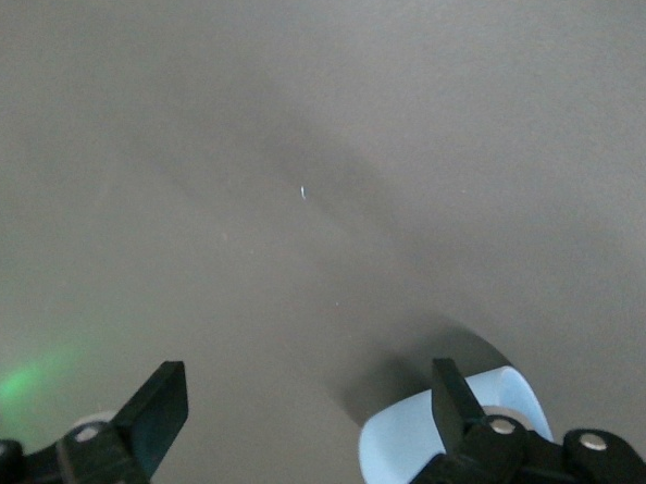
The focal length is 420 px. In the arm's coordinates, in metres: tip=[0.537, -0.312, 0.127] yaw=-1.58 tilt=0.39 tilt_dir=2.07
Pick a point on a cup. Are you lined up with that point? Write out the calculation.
Cup: at (405, 453)
Where the gripper would land: (389, 267)
Offset right in the picture ≈ 0.024 m
Offset up in the picture ≈ -0.101 m
Picture right, in the arm's axes = (cos(yaw), sin(yaw)) = (cos(-1.58), sin(-1.58)) = (-0.009, -1.000)
Picture up, in the arm's axes = (-sin(yaw), cos(yaw)) = (1.000, -0.009)
Move = offset right · picture right + offset up · picture up = 0.024 · (-0.009, -1.000) + (-0.101) · (1.000, -0.009) = (-0.101, -0.023) m
Target = tip + move = (0.537, -0.312) + (-0.101, -0.023) = (0.436, -0.335) m
Length of the move = √((-0.101)² + (-0.023)²) = 0.104 m
Lined up (within 0.02 m)? 0.104 ≥ 0.02, so no
